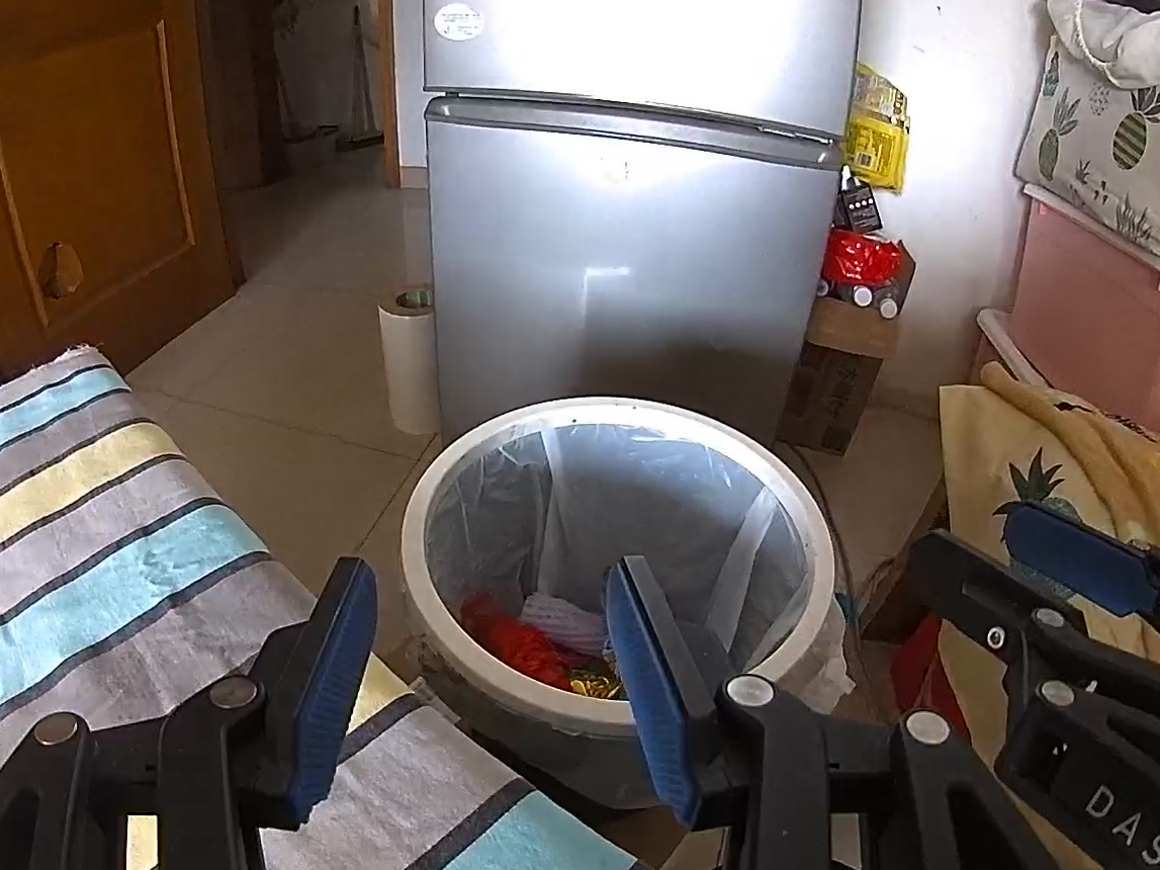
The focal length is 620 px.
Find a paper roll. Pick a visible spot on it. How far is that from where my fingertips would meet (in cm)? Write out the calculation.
Where the fingertips would meet: pixel (495, 572), depth ≈ 13.1 cm
Paper roll: pixel (405, 317), depth ≈ 100.6 cm
Forward = object depth - fingertip depth = 100.6 - 13.1 = 87.5 cm
Right of the fingertips ≈ -15.0 cm
Down from the fingertips ≈ -18.7 cm
Distance = √(forward² + right² + down²) = √(87.5² + (-15.0)² + (-18.7)²) = 90.7 cm
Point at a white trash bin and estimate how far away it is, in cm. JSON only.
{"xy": [545, 495], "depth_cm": 43.9}
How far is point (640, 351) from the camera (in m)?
0.742
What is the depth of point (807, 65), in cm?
49.6
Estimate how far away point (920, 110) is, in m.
0.843
